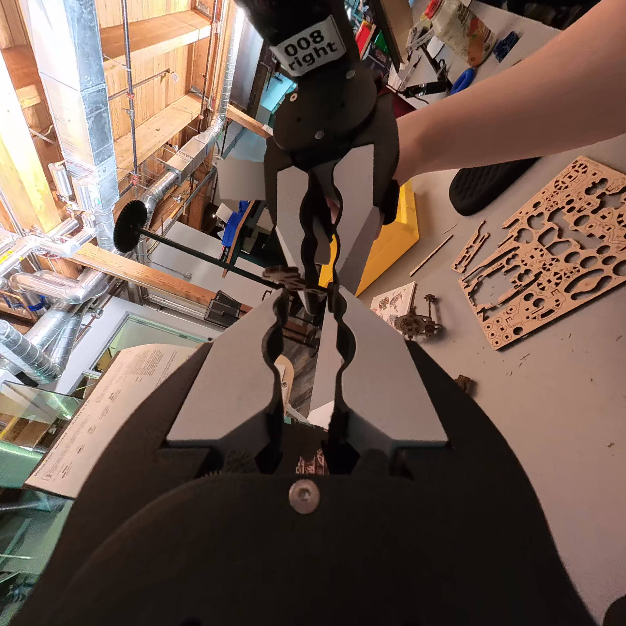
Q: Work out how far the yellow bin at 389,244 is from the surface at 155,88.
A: approx 225.4 inches
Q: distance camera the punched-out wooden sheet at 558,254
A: 11.2 inches from the camera.
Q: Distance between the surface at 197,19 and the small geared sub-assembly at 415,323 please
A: They're about 251.0 inches apart.
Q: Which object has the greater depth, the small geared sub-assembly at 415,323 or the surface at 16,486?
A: The surface at 16,486 is the farther one.
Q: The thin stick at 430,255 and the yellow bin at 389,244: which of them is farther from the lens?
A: That's the yellow bin.
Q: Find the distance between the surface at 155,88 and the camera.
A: It's about 166.5 inches away.
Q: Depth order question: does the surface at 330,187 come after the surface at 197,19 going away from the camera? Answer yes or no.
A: No.
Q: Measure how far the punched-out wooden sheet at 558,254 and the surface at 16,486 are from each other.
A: That's roughly 237.4 inches.
